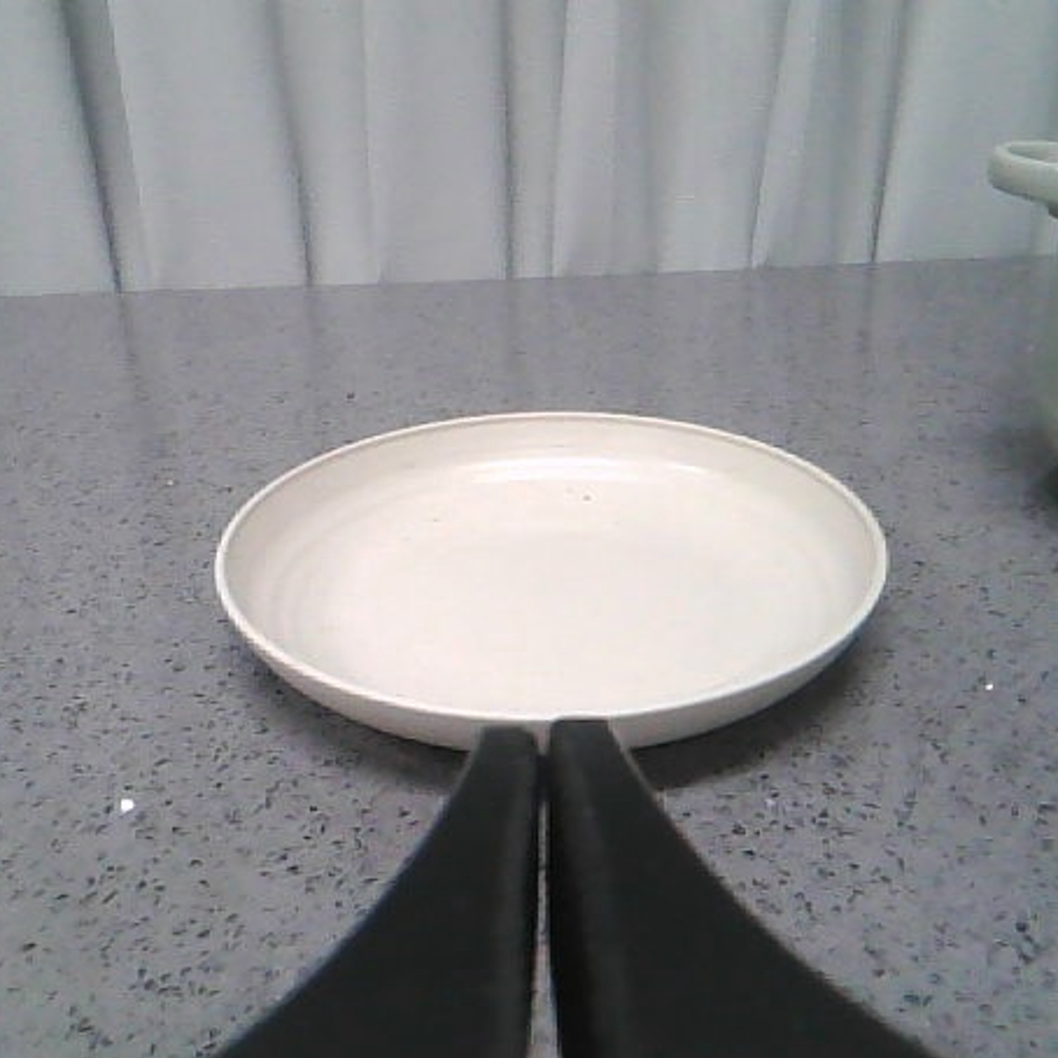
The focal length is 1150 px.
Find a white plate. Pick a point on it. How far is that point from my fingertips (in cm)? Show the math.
Where the fingertips would meet: pixel (539, 799), depth ≈ 12.0 cm
White plate: pixel (653, 576), depth ≈ 36.3 cm
Ahead = object depth - fingertip depth = 36.3 - 12.0 = 24.3 cm
Right of the fingertips ≈ 3.7 cm
Down from the fingertips ≈ -1.0 cm
Total distance = √(ahead² + right² + down²) = √(24.3² + 3.7² + (-1.0)²) = 24.6 cm
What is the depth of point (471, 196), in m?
0.729
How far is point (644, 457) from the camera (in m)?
0.422
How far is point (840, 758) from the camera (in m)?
0.289
